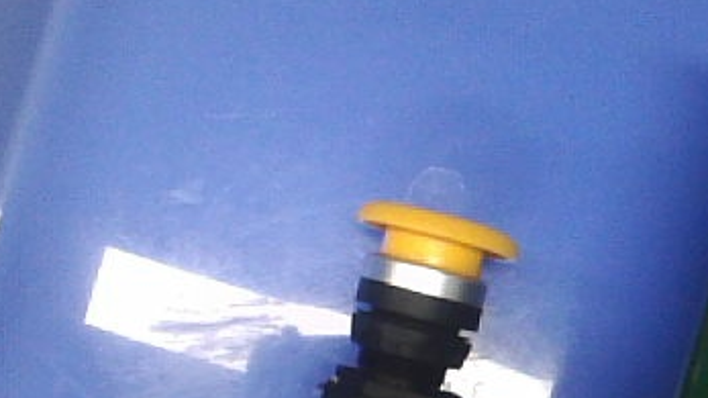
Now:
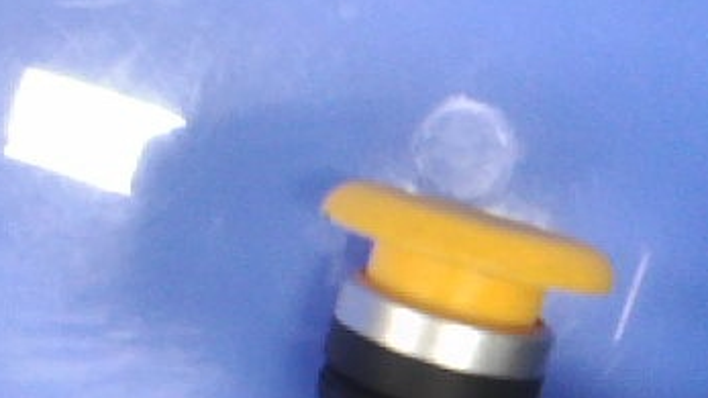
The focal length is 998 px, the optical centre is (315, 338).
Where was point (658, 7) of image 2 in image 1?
[549, 117]
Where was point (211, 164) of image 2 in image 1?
[291, 203]
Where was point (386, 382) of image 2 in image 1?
[390, 305]
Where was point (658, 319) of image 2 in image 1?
[558, 296]
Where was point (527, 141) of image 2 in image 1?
[476, 191]
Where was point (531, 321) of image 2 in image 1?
[474, 273]
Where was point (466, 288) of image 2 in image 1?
[433, 250]
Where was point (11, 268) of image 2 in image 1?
[173, 262]
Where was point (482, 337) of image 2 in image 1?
[445, 278]
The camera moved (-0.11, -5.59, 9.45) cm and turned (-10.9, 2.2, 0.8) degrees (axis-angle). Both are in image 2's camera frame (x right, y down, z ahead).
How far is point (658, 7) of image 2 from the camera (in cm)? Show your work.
In image 1: (549, 117)
Lens distortion: small
Without the rotation = (549, 117) rotated by (10.9, -2.2, -0.8) degrees = (518, -94)
Disparity in x = 518 − 658 = -140 px
Pixels from centre = 518 − 315 = 203 px
Depth = (focal length × move right − pixels from centre × move ahead) / disparity = (998 × (-0.11) − 203 × 9.45) / (-140) = (-109.78 − 1918.35) / (-140) = -2028.13 / (-140) = 14.5 cm
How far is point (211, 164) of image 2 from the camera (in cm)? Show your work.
In image 1: (291, 203)
Lens distortion: small
Without the rotation = (291, 203) rotated by (10.9, -2.2, -0.8) degrees = (247, 2)
Disparity in y = 2 − 164 = -162 px
Pixels from centre = 2 − 338 = -336 px
Depth = (focal length × move down − pixels from centre × move ahead) / disparity = (998 × (-5.59) − (-336) × 9.45) / (-162) = (-5578.82 − (-3175.2)) / (-162) = -2403.62 / (-162) = 14.8 cm
